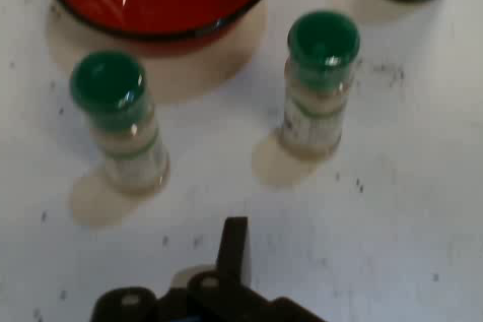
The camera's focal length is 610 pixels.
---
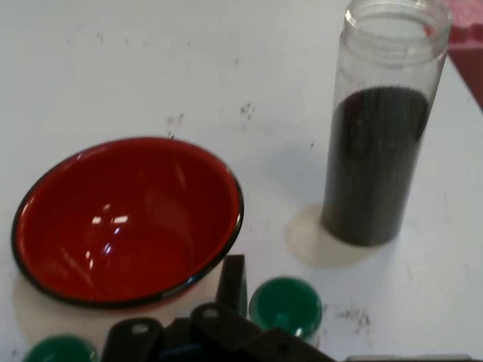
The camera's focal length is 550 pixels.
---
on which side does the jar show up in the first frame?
left

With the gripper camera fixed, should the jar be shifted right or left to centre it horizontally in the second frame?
left

